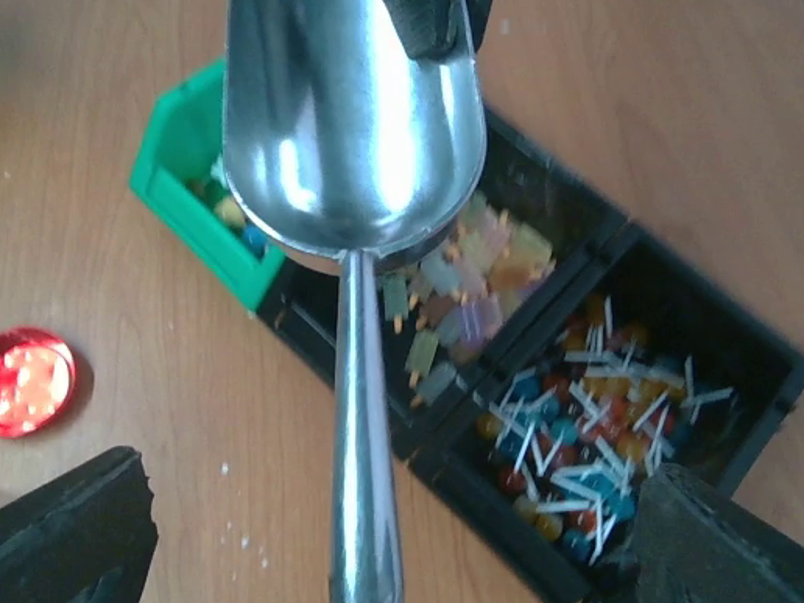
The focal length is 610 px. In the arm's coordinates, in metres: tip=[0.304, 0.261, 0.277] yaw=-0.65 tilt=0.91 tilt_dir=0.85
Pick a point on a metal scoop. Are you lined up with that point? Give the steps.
Metal scoop: pixel (354, 141)
Where the gripper would land if lowered straight down: (398, 492)
Error right in the picture ≈ -0.010 m
Error up in the picture ≈ 0.083 m
Picture right, in the arm's axes = (cos(yaw), sin(yaw)) = (cos(-0.65), sin(-0.65)) = (0.796, -0.605)
Picture up, in the arm's axes = (-sin(yaw), cos(yaw)) = (0.605, 0.796)
Move = error right × picture right + error up × picture up = -0.010 × (0.796, -0.605) + 0.083 × (0.605, 0.796) = (0.042, 0.072) m
Goal = tip + move = (0.304, 0.261) + (0.042, 0.072) = (0.346, 0.333) m
Distance to move = √(0.042² + 0.072²) = 0.083 m
Lined up (within 0.02 m)? 0.083 ≥ 0.02, so no
